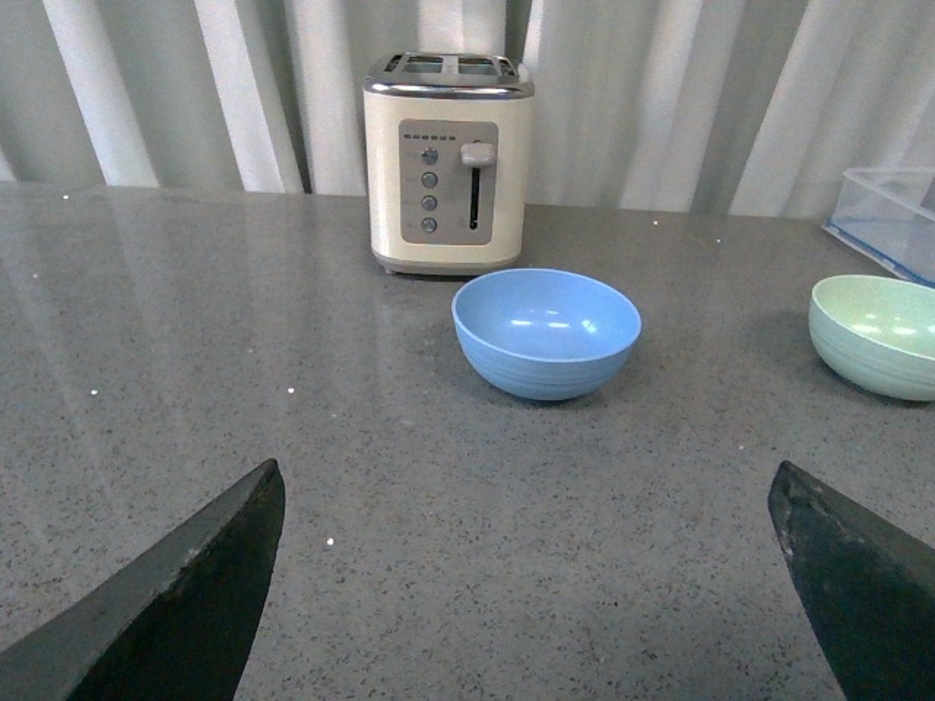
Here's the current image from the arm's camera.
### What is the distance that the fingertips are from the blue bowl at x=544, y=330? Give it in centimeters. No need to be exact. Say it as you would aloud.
thirty-nine centimetres

